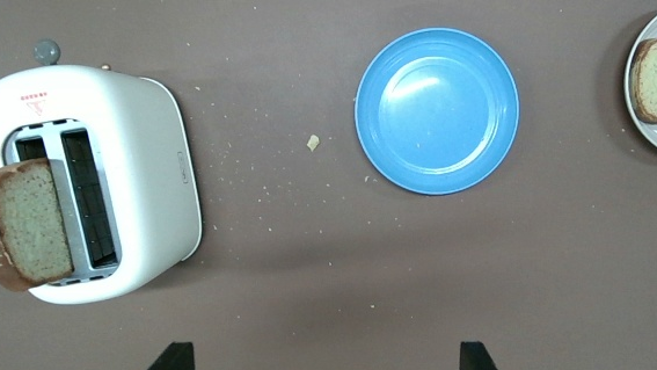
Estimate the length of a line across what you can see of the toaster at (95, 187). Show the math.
Real size ≈ 21.4 cm
Edge pixels: (65, 65), (122, 293)
Size in the image = √((122 - 65)² + (293 - 65)²) = 235 px
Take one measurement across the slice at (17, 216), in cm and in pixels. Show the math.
Real size ≈ 10.0 cm
Edge pixels: (7, 166), (32, 285)
Size in the image = √((32 - 7)² + (285 - 166)²) = 122 px
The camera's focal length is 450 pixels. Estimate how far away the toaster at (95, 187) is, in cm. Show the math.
Distance from the camera = focal length × real size / size in the image = 450 × 21.4 / 235 = 41.0 cm
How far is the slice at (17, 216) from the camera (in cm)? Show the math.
Distance from the camera = focal length × real size / size in the image = 450 × 10.0 / 122 = 36.9 cm
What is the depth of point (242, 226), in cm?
57.5
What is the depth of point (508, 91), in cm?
54.3
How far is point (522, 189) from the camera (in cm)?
57.7
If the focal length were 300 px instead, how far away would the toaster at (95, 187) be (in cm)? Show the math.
Distance from the camera = focal length × real size / size in the image = 300 × 21.4 / 235 = 27.3 cm
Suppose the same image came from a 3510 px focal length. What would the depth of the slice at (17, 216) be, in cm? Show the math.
Distance from the camera = focal length × real size / size in the image = 3510 × 10.0 / 122 = 287.7 cm
